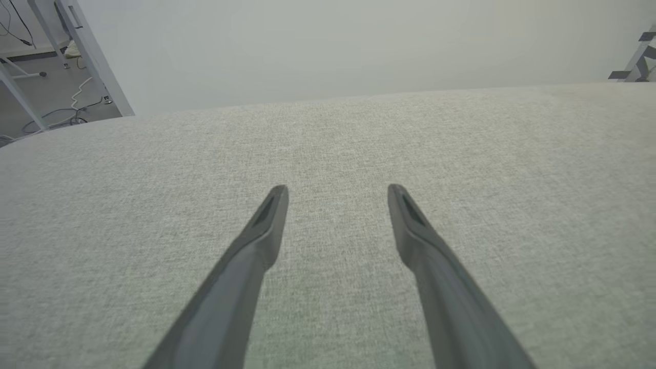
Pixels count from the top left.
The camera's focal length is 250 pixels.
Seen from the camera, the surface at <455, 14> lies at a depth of 47.0 cm.
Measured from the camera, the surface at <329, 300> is 10.9 cm away.
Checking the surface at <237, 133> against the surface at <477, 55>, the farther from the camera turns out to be the surface at <477, 55>.
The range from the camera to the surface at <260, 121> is 24.6 cm.
